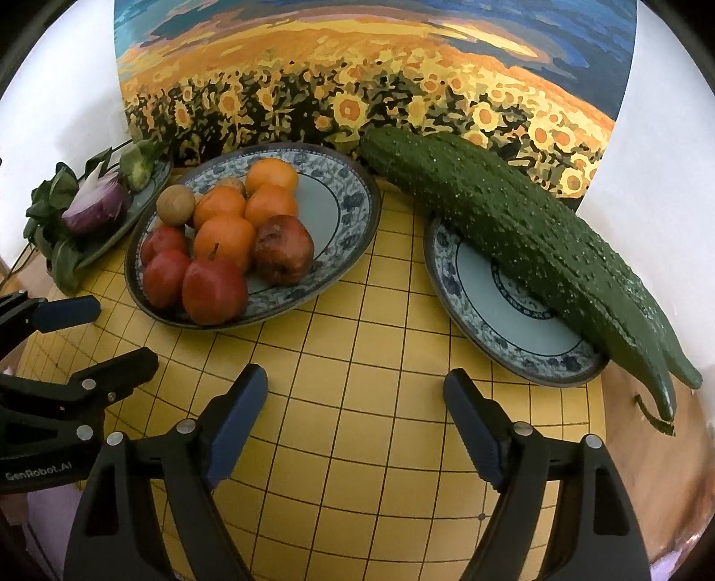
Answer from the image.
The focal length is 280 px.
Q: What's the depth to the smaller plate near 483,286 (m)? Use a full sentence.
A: The z-distance from the camera to the smaller plate near 483,286 is 0.147 m.
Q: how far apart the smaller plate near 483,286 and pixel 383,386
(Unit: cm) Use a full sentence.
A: Pixel 383,386 lies at a distance from the smaller plate near 483,286 of about 8.1 cm.
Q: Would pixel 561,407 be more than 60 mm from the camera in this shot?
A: Yep.
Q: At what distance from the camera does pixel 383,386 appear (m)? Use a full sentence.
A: The distance from the camera to pixel 383,386 is 0.121 m.
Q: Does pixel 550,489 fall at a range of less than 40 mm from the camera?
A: Nope.
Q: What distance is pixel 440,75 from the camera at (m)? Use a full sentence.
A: From where the picture was taken, pixel 440,75 is about 0.142 m away.
